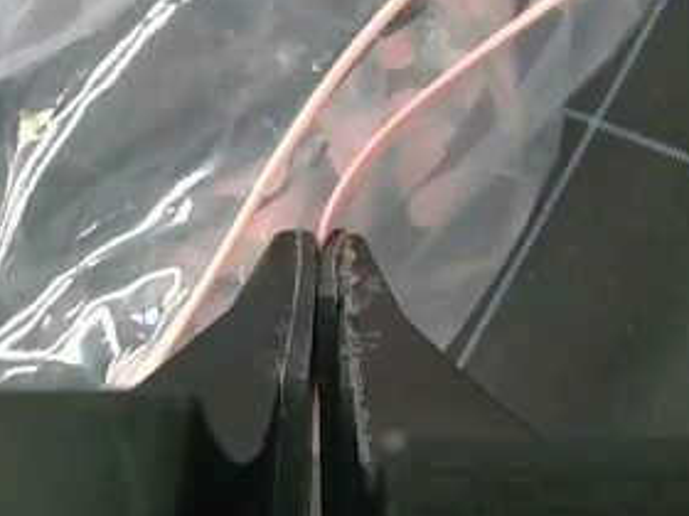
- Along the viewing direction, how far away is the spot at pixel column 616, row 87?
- Along the camera's viewing axis, the spot at pixel column 616, row 87 is 13.6 inches out.
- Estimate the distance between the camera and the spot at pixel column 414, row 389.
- The camera sees the spot at pixel column 414, row 389 at a depth of 3.4 inches.
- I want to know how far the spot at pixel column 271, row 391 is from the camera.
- The distance from the camera to the spot at pixel column 271, row 391 is 3.4 inches.
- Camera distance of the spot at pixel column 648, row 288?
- In camera coordinates, the spot at pixel column 648, row 288 has a depth of 12.7 inches.
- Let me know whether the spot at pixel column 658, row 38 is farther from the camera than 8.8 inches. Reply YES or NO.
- YES
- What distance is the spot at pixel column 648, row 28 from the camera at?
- Measured from the camera, the spot at pixel column 648, row 28 is 13.7 inches away.
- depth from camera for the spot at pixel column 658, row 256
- The distance between the lens and the spot at pixel column 658, row 256 is 12.7 inches.
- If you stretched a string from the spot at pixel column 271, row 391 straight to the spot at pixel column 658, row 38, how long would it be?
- The estimated distance from the spot at pixel column 658, row 38 to the spot at pixel column 271, row 391 is 11.8 inches.
